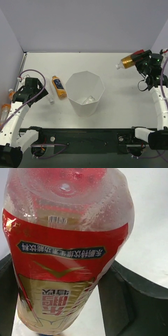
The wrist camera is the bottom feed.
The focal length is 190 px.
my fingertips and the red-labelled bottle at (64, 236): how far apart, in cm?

7.6 cm from the fingertips.

